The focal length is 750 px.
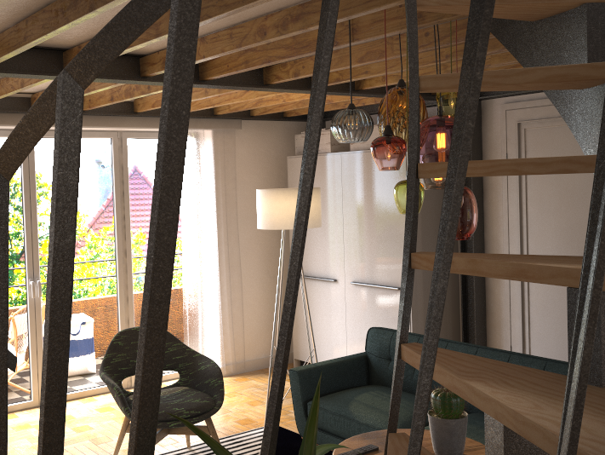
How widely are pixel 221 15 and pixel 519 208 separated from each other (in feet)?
12.0

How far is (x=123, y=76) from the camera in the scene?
413 centimetres

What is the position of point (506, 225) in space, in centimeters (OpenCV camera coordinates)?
(156, -2, 588)

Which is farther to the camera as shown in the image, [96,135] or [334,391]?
[96,135]

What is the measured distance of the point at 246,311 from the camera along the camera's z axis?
278 inches

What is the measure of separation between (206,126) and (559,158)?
16.8ft

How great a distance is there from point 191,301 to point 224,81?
264 centimetres

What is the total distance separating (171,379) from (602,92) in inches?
217

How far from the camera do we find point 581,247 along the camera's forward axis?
5.44m

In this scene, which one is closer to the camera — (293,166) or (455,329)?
(455,329)

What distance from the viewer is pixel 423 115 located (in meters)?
3.30

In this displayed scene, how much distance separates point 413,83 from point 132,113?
14.9 ft

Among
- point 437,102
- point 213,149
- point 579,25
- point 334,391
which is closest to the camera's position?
point 579,25

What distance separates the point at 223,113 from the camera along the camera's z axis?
654 cm

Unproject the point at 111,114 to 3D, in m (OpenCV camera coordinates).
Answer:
(-1.53, -0.91, 5.96)

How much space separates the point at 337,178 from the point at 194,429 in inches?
215

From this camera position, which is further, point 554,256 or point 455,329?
point 455,329

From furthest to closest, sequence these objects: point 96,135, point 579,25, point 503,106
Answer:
1. point 96,135
2. point 503,106
3. point 579,25

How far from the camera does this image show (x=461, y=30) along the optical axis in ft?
11.6

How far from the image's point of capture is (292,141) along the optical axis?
736 centimetres

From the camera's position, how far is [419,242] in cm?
600

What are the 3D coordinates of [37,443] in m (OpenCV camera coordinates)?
(-1.85, 1.50, 5.18)

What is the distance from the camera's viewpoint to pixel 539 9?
6.95 feet
